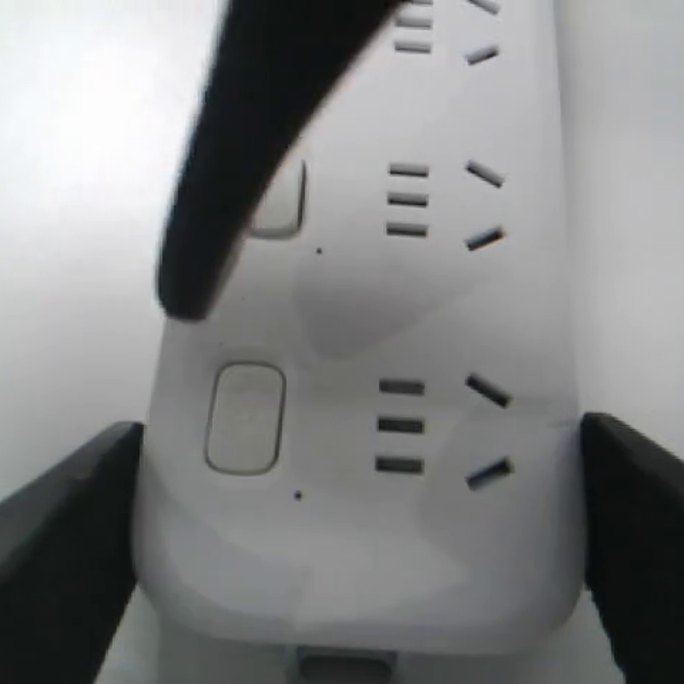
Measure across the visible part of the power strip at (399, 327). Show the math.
Real size ≈ 6.8 cm
Edge pixels: (167, 327), (569, 327)
Size in the image = 569 - 167 = 402 px
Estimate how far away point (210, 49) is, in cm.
17.5
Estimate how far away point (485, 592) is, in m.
0.10
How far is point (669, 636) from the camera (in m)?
0.09
